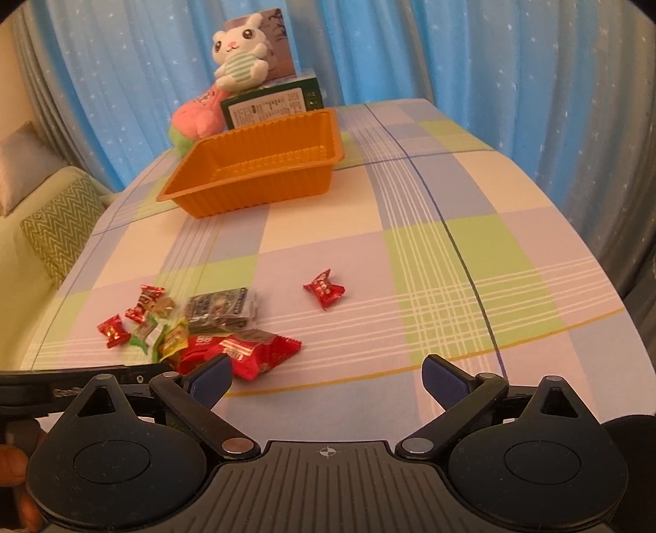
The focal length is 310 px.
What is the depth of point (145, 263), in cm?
39.4
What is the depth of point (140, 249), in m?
0.426
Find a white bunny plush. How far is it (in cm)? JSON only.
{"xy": [240, 48], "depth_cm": 47.6}
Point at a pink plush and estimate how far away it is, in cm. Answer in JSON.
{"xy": [197, 119], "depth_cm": 58.8}
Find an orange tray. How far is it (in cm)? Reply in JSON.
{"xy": [292, 149], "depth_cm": 52.5}
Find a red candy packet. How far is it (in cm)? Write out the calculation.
Position in the image: (326, 291)
Endpoints: (316, 277), (335, 301)
Apparent size = sqrt((335 - 316)**2 + (301 - 277)**2) = 31 px
True size ~ 2.8 cm
Distance = focal length * true size / apparent size = 310 * 2.8 / 31 = 28.0 cm
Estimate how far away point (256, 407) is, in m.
0.225
